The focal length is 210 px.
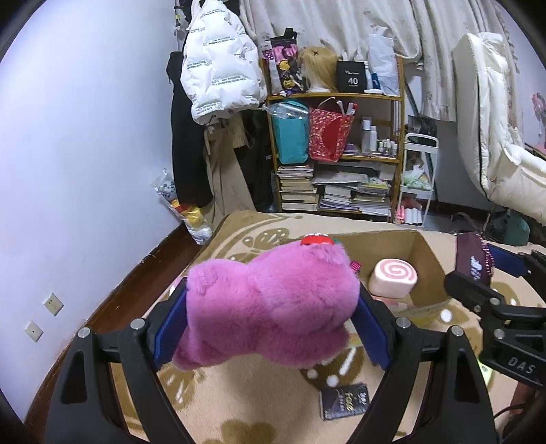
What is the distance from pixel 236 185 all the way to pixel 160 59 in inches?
37.50

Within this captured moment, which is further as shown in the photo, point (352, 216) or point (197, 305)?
point (352, 216)

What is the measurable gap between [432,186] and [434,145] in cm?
22.0

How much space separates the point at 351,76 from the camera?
75.7cm

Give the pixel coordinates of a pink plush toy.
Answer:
(273,307)

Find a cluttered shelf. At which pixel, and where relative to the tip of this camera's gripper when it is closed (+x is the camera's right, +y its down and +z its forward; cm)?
[341, 154], offset (35.7, -37.4, 83.2)

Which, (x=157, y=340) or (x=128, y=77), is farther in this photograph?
(x=128, y=77)

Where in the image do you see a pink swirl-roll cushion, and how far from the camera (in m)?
[392,277], 0.290 m

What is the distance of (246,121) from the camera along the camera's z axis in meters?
1.09

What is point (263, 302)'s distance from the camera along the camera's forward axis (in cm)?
8.7

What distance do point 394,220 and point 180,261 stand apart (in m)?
1.30

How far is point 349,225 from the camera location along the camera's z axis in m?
0.53

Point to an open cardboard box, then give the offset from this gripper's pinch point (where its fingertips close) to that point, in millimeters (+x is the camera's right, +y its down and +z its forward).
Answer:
[427,260], offset (252, 25, 134)

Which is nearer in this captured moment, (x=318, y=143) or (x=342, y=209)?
(x=318, y=143)

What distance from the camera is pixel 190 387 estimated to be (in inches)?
9.05

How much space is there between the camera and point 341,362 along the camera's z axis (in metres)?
0.25

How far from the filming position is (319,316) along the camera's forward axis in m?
0.08

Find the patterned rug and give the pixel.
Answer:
(239, 410)

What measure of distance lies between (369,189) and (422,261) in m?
0.87

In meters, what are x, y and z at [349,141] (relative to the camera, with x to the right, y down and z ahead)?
(0.453, -0.462, 1.071)

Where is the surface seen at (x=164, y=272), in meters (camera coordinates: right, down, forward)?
(-0.629, 0.296, 1.131)

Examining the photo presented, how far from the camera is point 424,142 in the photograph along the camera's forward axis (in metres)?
0.77
